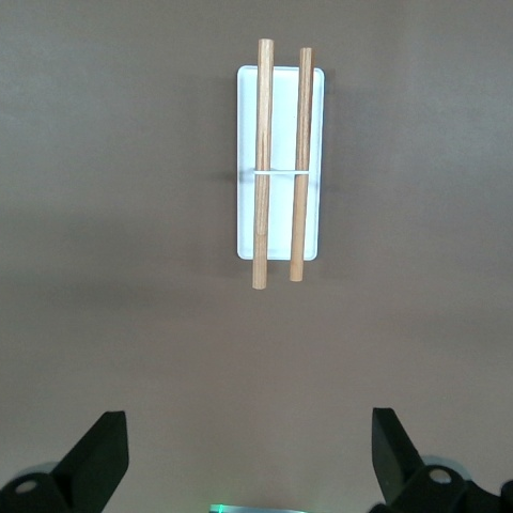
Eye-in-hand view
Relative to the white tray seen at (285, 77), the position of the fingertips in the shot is lower.
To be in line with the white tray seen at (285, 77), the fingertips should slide 0.8 inches right.
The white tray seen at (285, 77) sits 19.7 inches from the camera.
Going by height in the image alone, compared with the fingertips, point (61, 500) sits lower.
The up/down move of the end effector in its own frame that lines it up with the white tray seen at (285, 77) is 10.0 inches up.
